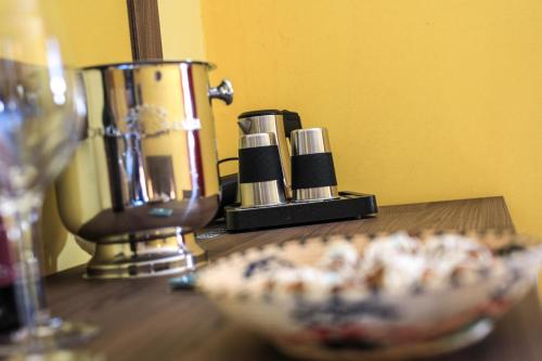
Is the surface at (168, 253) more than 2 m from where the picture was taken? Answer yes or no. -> no
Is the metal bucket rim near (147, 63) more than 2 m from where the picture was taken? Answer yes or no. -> no
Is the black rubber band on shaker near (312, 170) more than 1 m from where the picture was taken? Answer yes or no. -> yes
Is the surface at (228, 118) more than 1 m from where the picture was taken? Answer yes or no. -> yes
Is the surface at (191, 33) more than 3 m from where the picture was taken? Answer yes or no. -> no
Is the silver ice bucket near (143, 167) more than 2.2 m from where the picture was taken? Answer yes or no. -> no
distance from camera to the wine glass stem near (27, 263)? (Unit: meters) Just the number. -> 0.95
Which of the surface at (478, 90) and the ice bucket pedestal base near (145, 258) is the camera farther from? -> surface at (478, 90)
